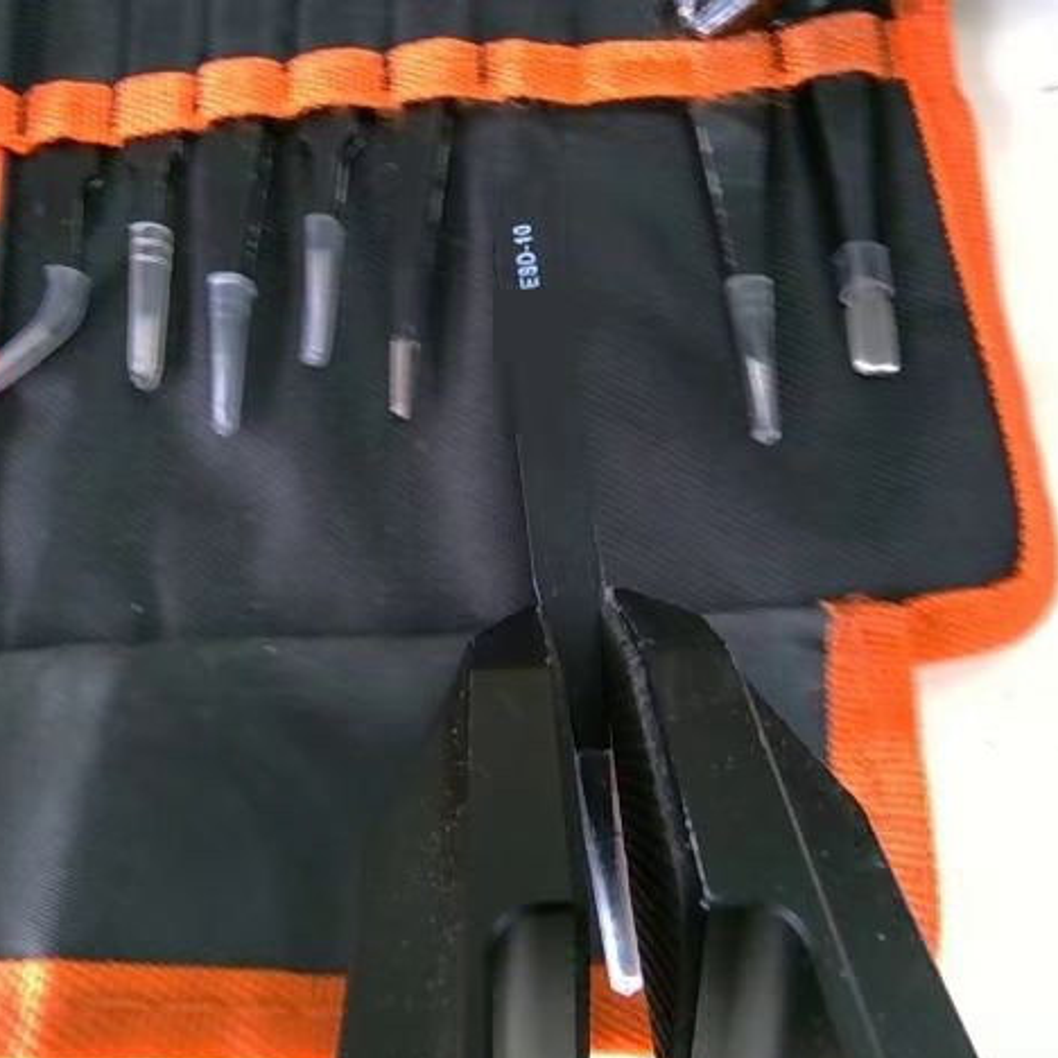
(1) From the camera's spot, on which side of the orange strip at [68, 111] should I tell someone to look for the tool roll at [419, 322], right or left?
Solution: right
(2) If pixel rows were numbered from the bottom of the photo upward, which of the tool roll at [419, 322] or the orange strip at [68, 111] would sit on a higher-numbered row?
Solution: the orange strip
